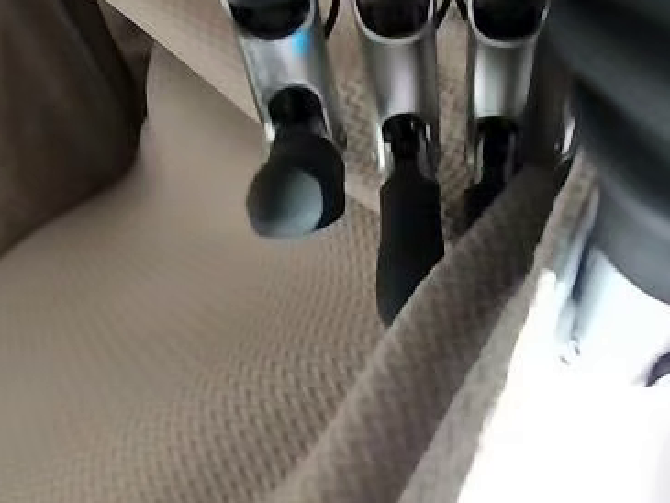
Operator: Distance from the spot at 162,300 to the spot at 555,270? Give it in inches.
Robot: 6.8 inches
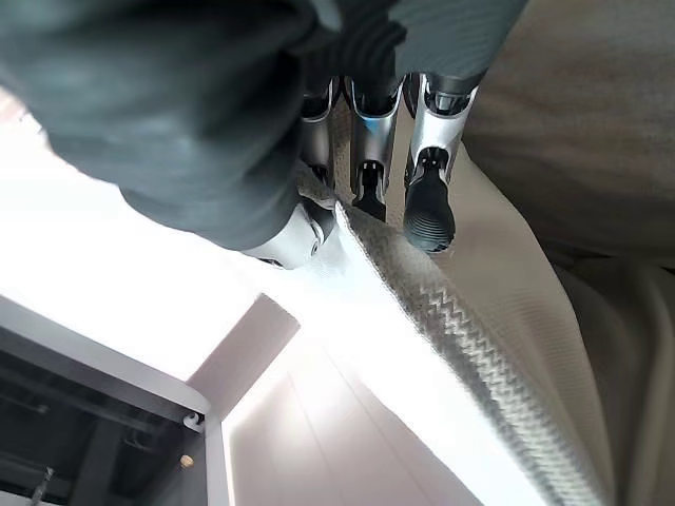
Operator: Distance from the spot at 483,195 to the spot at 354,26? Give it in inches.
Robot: 5.5 inches
